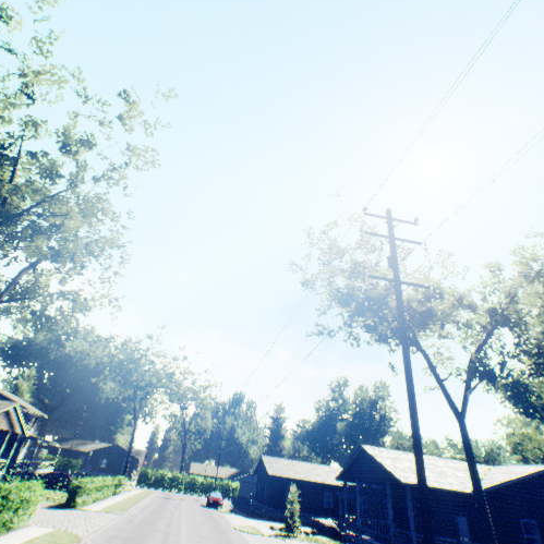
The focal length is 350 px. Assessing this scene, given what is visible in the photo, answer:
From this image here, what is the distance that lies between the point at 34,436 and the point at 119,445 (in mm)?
33343

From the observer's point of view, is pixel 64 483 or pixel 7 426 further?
pixel 64 483

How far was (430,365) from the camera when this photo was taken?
21.3m

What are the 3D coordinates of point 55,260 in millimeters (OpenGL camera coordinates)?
(-14655, 897, -22483)

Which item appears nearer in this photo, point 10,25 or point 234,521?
point 10,25

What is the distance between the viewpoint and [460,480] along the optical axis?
24.9 meters

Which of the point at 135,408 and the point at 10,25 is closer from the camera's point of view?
the point at 10,25

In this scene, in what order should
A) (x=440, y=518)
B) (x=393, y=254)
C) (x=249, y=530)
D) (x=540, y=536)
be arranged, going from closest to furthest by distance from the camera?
(x=393, y=254)
(x=540, y=536)
(x=440, y=518)
(x=249, y=530)

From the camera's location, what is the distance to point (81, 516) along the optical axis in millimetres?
23391

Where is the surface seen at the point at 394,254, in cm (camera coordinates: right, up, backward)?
(402, 66, -1194)

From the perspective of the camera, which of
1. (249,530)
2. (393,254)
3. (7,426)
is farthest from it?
(7,426)

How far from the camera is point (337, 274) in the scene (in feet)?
78.1

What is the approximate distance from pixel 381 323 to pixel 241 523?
85.9 feet

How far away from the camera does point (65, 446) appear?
7943cm

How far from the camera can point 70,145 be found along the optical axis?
637 inches

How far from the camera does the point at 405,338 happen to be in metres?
10.5

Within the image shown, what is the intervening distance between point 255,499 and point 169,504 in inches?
644

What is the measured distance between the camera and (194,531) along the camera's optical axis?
25227 millimetres

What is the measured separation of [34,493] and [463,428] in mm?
21504

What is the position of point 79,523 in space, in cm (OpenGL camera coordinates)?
(-1124, -1441, -2059)

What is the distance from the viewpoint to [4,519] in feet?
49.2

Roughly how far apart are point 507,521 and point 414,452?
2063cm

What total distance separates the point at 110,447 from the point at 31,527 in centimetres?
6965
